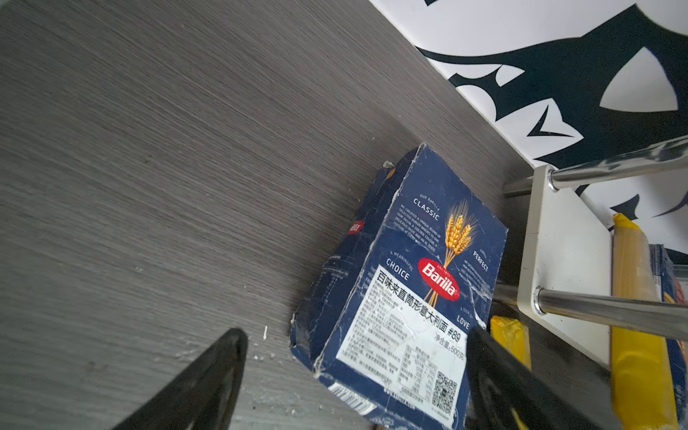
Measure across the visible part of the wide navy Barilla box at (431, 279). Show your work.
Real span ≈ 20.1 cm
Edge pixels: (355, 409), (479, 200)
Span in the image = √((479 - 355)² + (409 - 200)²) = 243 px
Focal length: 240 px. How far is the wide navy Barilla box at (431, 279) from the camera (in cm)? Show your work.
Depth = focal length × real span / span in the image = 240 × 20.1 / 243 = 19.9 cm
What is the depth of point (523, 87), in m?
0.372
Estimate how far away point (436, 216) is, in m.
0.216
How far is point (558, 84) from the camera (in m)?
0.353
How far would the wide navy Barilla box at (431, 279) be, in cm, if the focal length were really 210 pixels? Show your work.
Depth = focal length × real span / span in the image = 210 × 20.1 / 243 = 17.4 cm
